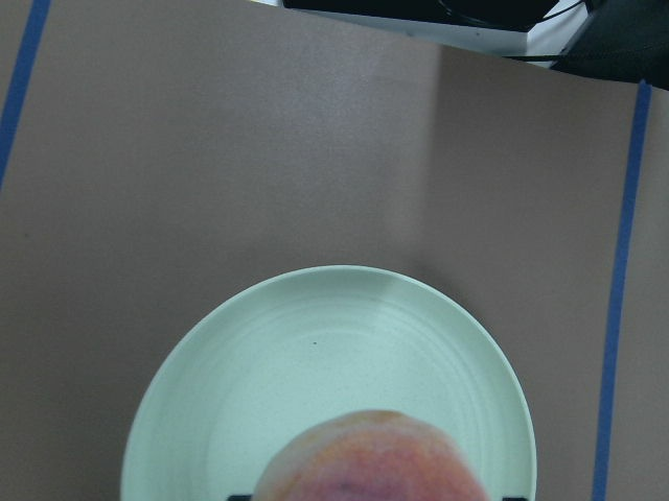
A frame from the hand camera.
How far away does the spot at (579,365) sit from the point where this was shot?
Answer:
327mm.
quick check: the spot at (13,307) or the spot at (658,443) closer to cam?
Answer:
The spot at (13,307).
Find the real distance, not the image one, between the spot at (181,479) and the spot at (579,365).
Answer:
262mm.
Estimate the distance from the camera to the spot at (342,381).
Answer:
296mm.
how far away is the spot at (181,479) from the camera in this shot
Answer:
266mm.
